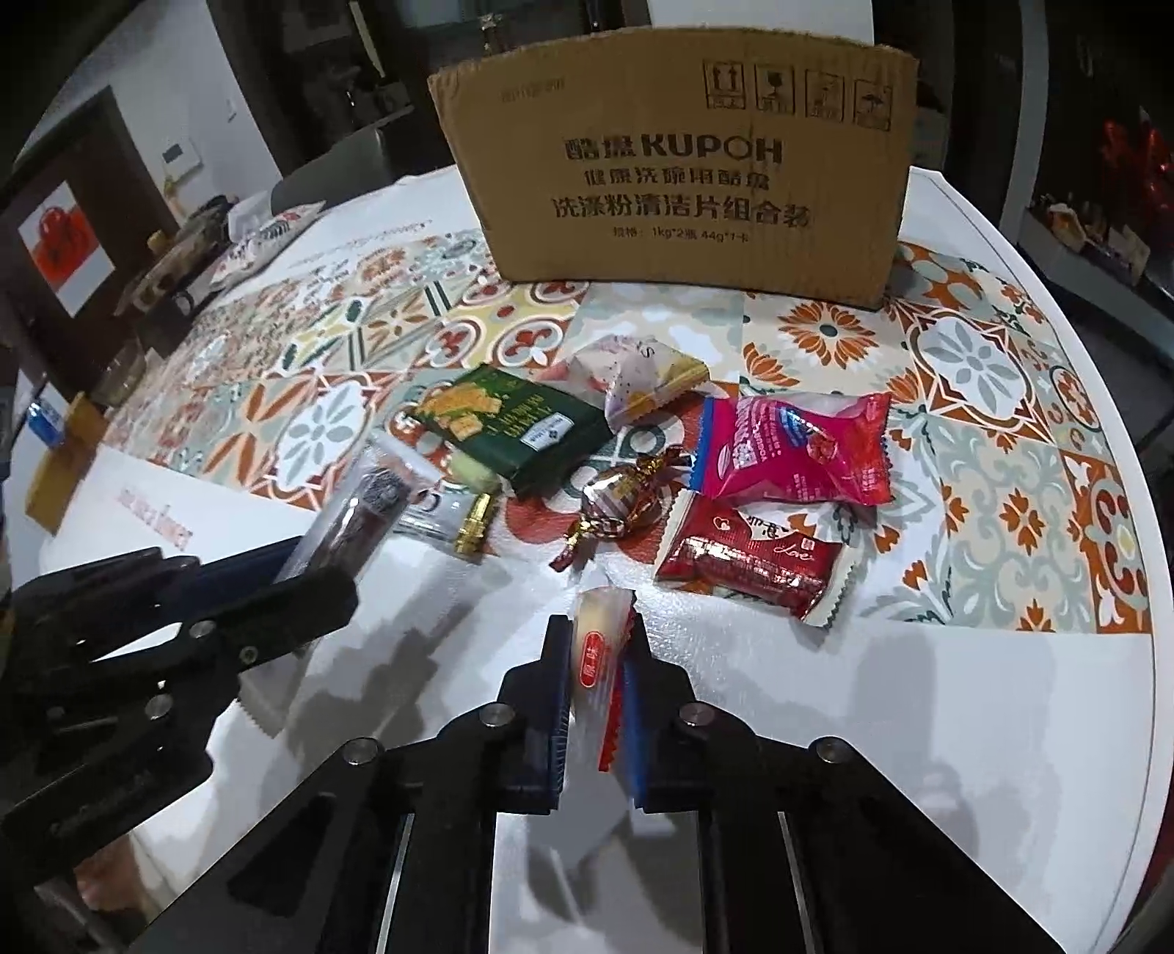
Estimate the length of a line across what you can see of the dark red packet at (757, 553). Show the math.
Real size: about 2.4 cm
Opposite edges: (745, 595), (767, 520)
Size in the image = sqrt((767 - 745)^2 + (595 - 520)^2) = 78 px
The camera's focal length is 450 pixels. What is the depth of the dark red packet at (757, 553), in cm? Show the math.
Distance = focal length * real size / size in the image = 450 * 2.4 / 78 = 13.8 cm
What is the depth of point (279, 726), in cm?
10.8
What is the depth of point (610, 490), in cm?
15.3
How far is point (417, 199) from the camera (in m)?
0.460
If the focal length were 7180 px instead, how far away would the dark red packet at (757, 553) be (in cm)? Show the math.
Distance = focal length * real size / size in the image = 7180 * 2.4 / 78 = 220.9 cm
